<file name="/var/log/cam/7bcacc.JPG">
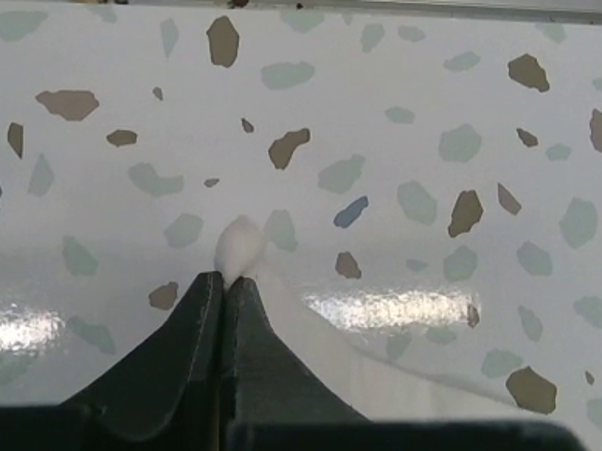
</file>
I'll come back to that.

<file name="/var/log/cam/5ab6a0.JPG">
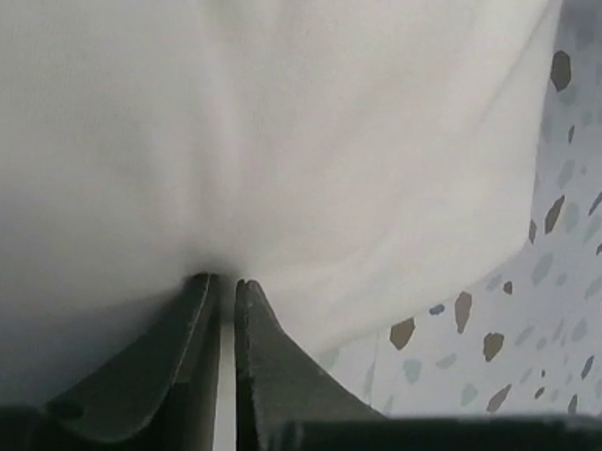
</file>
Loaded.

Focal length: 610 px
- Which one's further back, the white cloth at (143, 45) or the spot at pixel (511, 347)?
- the spot at pixel (511, 347)
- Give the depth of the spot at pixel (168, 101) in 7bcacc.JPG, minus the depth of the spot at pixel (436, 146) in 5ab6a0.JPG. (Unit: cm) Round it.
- 3 centimeters
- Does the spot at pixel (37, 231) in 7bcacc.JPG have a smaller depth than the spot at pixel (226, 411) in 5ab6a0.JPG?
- no
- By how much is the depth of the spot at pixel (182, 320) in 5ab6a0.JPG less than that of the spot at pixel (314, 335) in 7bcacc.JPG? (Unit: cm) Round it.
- 11 centimeters
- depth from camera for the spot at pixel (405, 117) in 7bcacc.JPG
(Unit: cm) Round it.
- 24 centimeters
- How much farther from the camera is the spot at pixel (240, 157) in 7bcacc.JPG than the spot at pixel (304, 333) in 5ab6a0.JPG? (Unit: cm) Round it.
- 4 centimeters
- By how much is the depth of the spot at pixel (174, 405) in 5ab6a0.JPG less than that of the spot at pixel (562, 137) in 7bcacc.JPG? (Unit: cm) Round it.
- 18 centimeters
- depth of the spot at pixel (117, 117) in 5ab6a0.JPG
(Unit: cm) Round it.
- 12 centimeters
